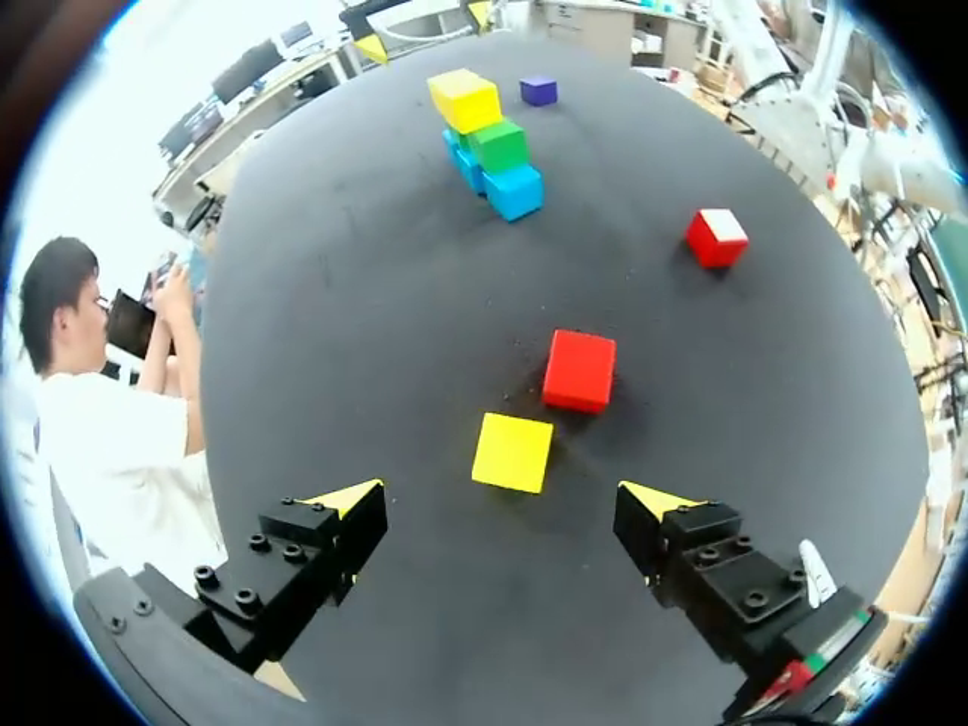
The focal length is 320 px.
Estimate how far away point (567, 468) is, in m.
0.16
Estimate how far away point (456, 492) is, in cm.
15.9
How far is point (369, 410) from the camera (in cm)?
18.0
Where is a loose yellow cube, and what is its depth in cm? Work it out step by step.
Pixel: (515, 452)
Edge pixels: (476, 445), (546, 459)
Size in pixels = sqrt((546 - 476)^2 + (459 - 445)^2) = 71 px
Actual size: about 3.1 cm
Depth = focal length * actual size / size in pixels = 320 * 3.1 / 71 = 14.0 cm
